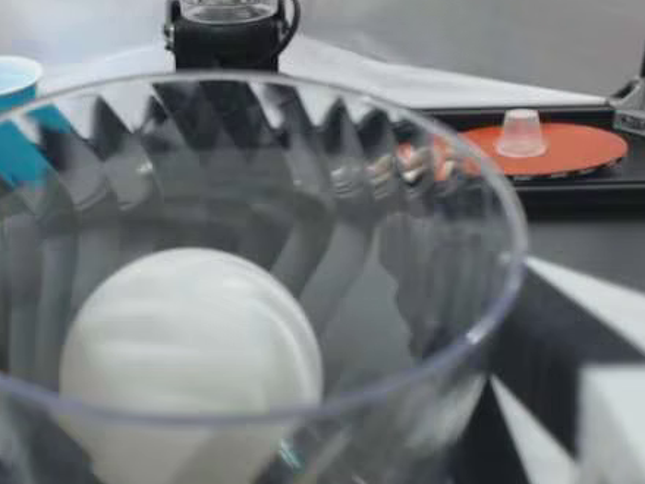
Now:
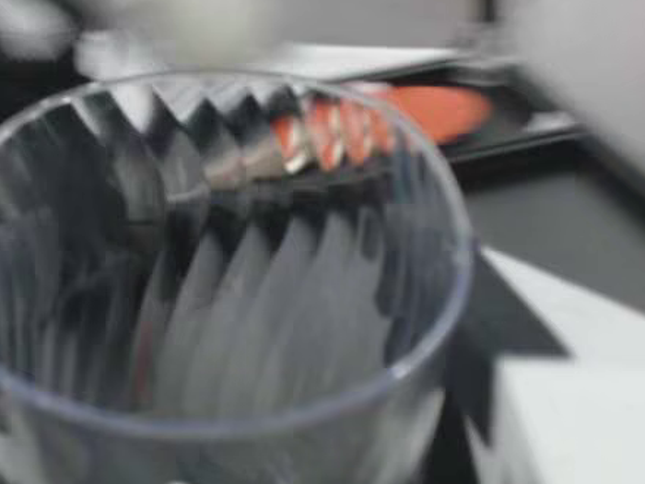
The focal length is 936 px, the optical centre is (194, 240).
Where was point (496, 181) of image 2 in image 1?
[621, 211]
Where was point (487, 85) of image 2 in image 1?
[628, 133]
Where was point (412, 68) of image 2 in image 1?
[558, 107]
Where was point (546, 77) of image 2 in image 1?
out of view
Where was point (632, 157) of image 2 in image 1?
out of view
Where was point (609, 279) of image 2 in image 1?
out of view
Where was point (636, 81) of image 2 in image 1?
out of view
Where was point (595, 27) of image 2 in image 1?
out of view
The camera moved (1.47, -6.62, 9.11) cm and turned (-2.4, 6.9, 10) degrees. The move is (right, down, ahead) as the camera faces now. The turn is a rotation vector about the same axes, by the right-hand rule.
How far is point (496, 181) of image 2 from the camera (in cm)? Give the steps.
Match in image 1: (621, 211)
Lens distortion: small
Without the rotation = (621, 211) rotated by (2.4, -6.9, -10) degrees = (479, 113)
Parallax in y = 113 − 181 = -68 px
Pixels from centre = 113 − 240 = -127 px
Depth = (focal length × move down − pixels from centre × move ahead) ÷ parallax = (936 × (-6.62) − (-127) × 9.11) ÷ (-68) = (-6196.32 − (-1156.97)) ÷ (-68) = -5039.35 ÷ (-68) = 74.1 cm
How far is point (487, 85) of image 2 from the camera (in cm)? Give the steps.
Match in image 1: (628, 133)
Lens distortion: small
Without the rotation = (628, 133) rotated by (2.4, -6.9, -10) degrees = (474, 37)
Parallax in y = 37 − 85 = -48 px
Pixels from centre = 37 − 240 = -203 px
Depth = (focal length × move down − pixels from centre × move ahead) ÷ parallax = (936 × (-6.62) − (-203) × 9.11) ÷ (-48) = (-6196.32 − (-1849.33)) ÷ (-48) = -4346.99 ÷ (-48) = 90.6 cm
